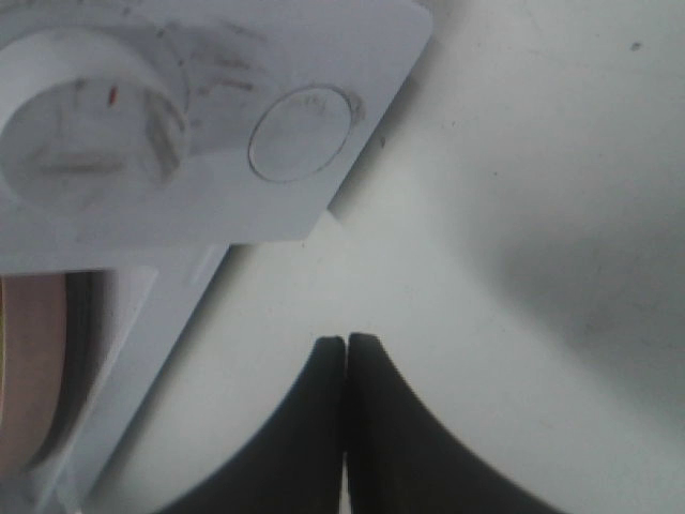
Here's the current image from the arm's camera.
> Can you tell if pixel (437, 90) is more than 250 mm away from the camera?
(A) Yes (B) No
B
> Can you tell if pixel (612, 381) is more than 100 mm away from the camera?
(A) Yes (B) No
A
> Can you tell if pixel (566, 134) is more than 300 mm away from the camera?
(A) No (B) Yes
A
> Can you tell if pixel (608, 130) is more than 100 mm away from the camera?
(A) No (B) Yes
B
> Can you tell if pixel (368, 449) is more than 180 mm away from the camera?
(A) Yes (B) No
B
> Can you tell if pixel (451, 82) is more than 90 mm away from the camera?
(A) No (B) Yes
B
